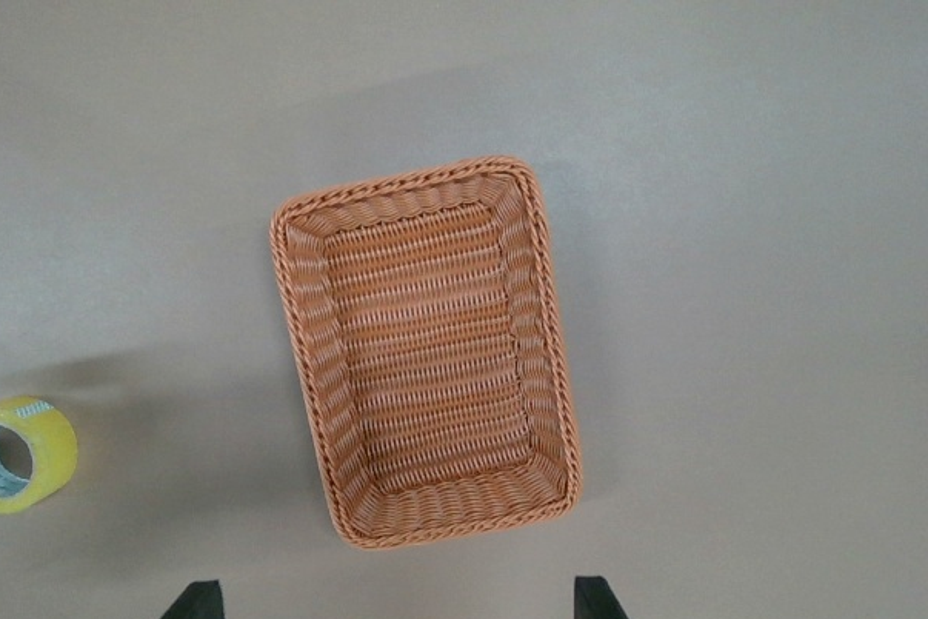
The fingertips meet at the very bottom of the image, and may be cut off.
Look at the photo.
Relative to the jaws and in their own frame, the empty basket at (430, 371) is one centimetre right, one centimetre up and forty-five centimetres forward.
